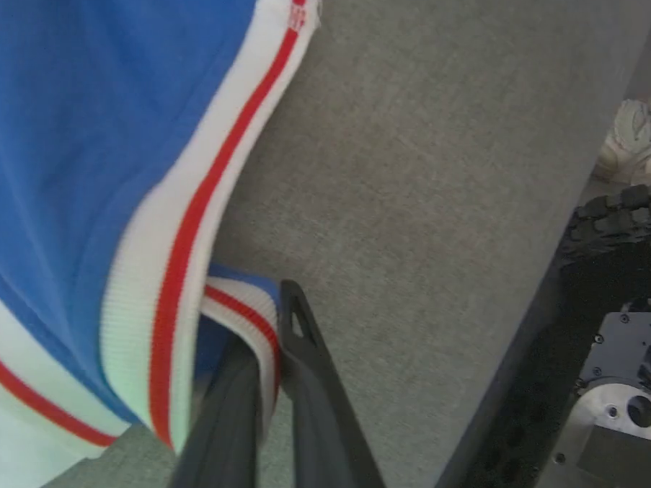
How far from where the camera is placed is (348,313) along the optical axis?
13.1 centimetres

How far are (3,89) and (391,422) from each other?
0.552ft

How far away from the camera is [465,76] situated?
154mm

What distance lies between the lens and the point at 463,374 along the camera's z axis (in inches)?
5.57

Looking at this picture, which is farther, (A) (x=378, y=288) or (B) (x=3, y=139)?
(A) (x=378, y=288)

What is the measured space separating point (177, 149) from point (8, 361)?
0.078 metres

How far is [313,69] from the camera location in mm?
139

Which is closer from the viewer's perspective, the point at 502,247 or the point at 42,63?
the point at 42,63

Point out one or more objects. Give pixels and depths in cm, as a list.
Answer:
- T-shirt (9, 119): 9.5 cm

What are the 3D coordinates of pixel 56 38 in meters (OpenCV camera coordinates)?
(-0.090, -0.069, 0.107)

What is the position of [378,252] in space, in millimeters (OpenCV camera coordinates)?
(19, 3, 136)

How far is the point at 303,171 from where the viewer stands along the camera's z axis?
134mm

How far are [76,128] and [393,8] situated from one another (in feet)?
0.437

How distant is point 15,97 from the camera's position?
0.317ft

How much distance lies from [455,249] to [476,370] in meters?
0.047

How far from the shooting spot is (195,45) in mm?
122

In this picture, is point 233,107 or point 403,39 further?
point 403,39

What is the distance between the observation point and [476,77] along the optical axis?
0.510ft
